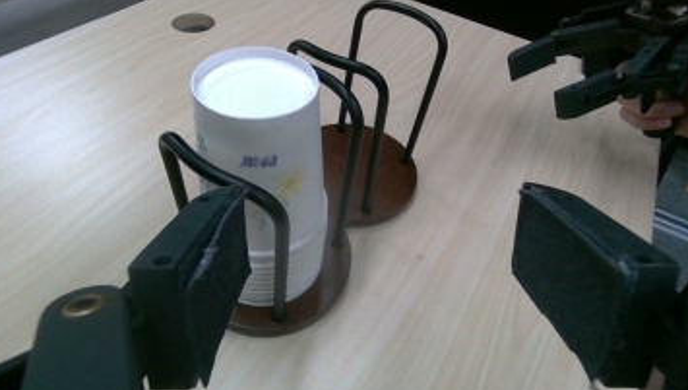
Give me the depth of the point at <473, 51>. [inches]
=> From where the picture was taken, the point at <473, 51> is about 20 in away.
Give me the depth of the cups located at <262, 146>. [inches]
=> From where the picture was taken, the cups located at <262, 146> is about 7 in away.
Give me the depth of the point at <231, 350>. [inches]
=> From where the picture was taken, the point at <231, 350> is about 10 in away.
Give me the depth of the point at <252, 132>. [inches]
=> From where the picture was taken, the point at <252, 132> is about 7 in away.
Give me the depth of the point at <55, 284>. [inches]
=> From where the picture was taken, the point at <55, 284> is about 10 in away.
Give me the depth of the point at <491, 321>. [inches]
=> From where the picture was taken, the point at <491, 321> is about 11 in away.
